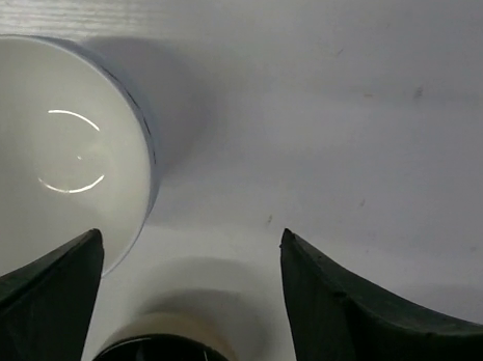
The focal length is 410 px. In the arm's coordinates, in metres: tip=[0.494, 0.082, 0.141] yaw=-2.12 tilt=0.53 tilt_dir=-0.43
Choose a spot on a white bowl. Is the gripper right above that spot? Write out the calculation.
White bowl: at (26, 146)
Spot straight below the gripper: (211, 154)
Offset right in the image: about -0.119 m
Offset up in the image: about 0.005 m
Image right, in the arm's axes = (cos(yaw), sin(yaw)) = (cos(-2.12), sin(-2.12)) = (-0.522, -0.853)
Image up, in the arm's axes = (-sin(yaw), cos(yaw)) = (0.853, -0.522)
Move = offset right * image right + offset up * image up = -0.119 * (-0.522, -0.853) + 0.005 * (0.853, -0.522) = (0.066, 0.099) m
Goal = tip + move = (0.494, 0.082) + (0.066, 0.099) = (0.560, 0.181) m
Distance to move = sqrt(0.066^2 + 0.099^2) = 0.119 m
Lined up (within 0.02 m)? 0.119 >= 0.02, so no
